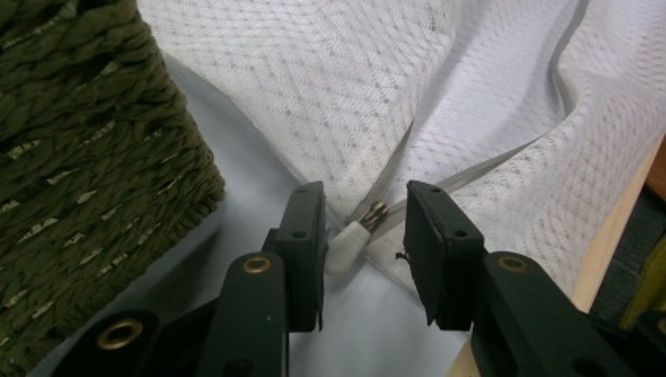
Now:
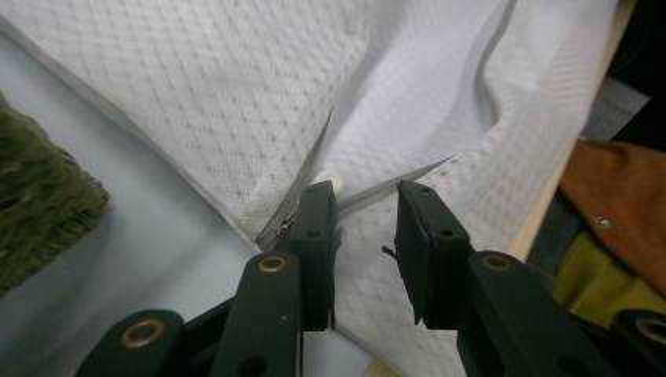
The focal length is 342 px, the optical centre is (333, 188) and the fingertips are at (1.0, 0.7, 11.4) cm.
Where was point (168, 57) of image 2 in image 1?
[269, 49]
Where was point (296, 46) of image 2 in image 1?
[386, 41]
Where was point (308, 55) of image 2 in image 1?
[397, 50]
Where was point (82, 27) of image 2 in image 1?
[193, 30]
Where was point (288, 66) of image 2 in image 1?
[379, 60]
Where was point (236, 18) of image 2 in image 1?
[331, 14]
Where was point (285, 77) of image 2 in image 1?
[376, 70]
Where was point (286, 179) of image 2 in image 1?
[376, 167]
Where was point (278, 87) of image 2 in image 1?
[370, 79]
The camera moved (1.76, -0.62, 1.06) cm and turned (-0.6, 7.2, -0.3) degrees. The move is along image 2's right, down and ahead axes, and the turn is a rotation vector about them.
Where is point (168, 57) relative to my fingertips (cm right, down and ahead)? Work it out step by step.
In image 1: (269, 49)
Lens distortion: small
With the camera's turn undone = (269, 49) rotated by (0.6, -7.2, 0.3) degrees = (224, 40)
Disparity in x = 224 − 168 = 56 px
Pixels from centre = 224 − 333 = -109 px
Depth = (focal length × move right − pixels from centre × move ahead) ÷ disparity = (342 × 1.76 − (-109) × 1.06) ÷ 56 = (601.92 − (-115.54)) ÷ 56 = 717.46 ÷ 56 = 12.8 cm
Right of the camera = (x − centre x) × depth ÷ focal length = (168 − 333) × 12.8 ÷ 342 = -6.2 cm
Down from the camera = (y − centre y) × depth ÷ focal length = (57 − 188) × 12.8 ÷ 342 = -4.9 cm
From the fingertips = (right, down, depth) − fingertips = (-6.2, -4.9, 12.8) − (1.0, 0.7, 11.4) = (-7.2, -5.6, 1.4) cm
Would closing now pinch that exact spot? no
